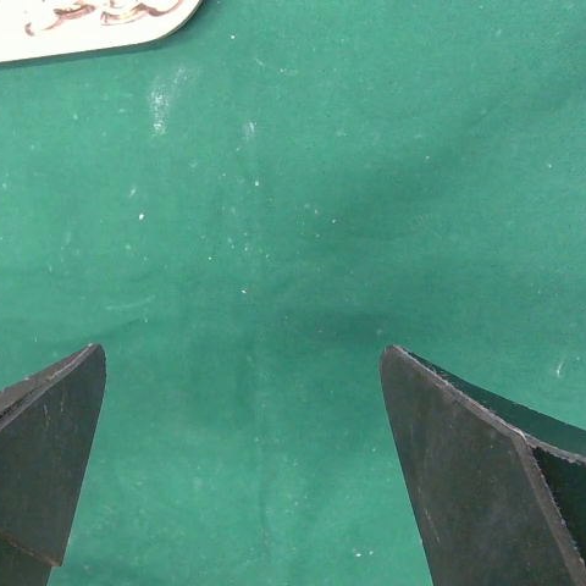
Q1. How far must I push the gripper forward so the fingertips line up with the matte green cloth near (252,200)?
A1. 8.7 centimetres.

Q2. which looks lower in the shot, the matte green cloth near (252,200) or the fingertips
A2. The fingertips.

